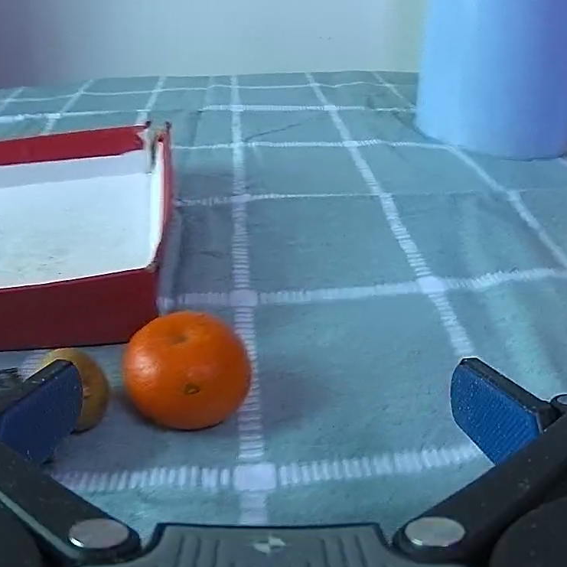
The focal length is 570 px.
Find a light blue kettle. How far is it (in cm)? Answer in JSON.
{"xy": [500, 21], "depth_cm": 41.4}
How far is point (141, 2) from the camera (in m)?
1.152
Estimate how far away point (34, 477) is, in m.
0.067
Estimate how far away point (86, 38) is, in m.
1.207
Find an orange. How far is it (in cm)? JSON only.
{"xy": [187, 369], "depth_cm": 18.4}
